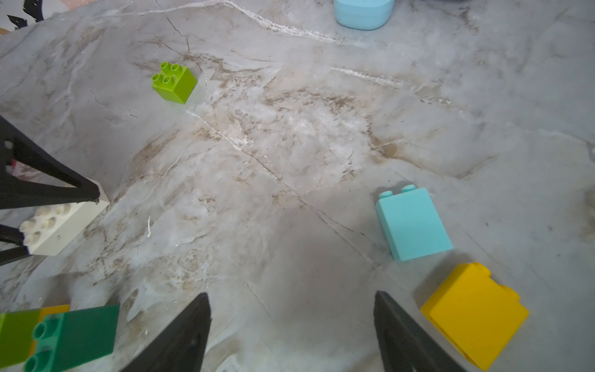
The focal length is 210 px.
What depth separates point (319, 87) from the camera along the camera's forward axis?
0.669ft

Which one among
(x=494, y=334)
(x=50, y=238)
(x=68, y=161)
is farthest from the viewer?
(x=68, y=161)

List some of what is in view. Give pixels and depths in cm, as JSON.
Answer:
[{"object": "yellow brick", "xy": [474, 313], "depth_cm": 11.3}, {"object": "light blue brick", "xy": [414, 223], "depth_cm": 13.4}]

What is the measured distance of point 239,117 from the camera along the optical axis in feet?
0.689

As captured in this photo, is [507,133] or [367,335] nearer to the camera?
[367,335]

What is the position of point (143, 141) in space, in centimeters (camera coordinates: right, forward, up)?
(-16.1, 22.4, 4.3)

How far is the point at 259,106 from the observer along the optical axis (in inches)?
8.26

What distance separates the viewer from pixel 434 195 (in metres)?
0.151

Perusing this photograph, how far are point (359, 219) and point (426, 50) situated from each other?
16.4cm

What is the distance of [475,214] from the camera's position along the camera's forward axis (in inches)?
5.61

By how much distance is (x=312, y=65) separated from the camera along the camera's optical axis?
21.5 centimetres

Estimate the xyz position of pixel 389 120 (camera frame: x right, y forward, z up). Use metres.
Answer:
(0.082, 0.178, 0.051)

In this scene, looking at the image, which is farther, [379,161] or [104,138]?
[104,138]

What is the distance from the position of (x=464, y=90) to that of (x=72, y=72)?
1.566 ft

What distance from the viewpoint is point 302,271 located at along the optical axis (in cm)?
15.1

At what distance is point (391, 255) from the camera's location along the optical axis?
0.144 meters

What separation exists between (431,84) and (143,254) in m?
0.284

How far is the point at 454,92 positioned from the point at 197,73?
0.859 feet
